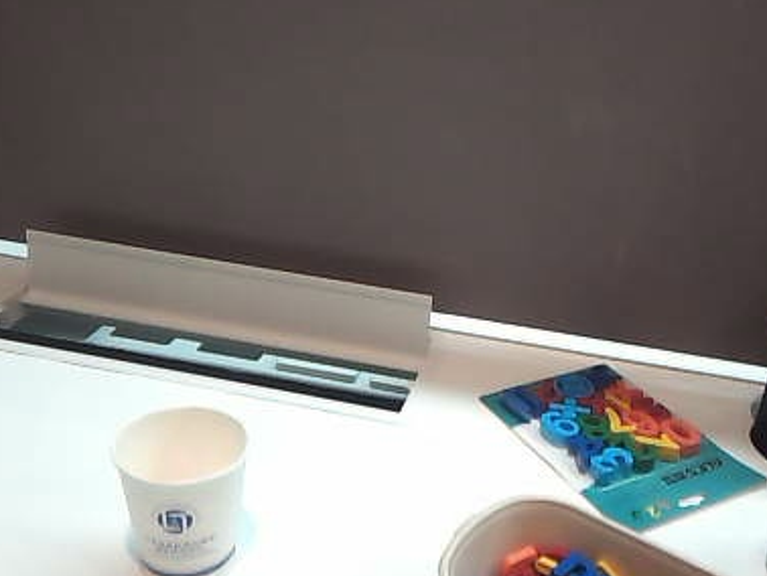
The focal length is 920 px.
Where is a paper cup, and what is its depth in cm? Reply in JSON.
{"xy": [179, 457], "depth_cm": 54.1}
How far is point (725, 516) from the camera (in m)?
0.612
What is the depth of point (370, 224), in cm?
76.9
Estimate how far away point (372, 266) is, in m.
0.790
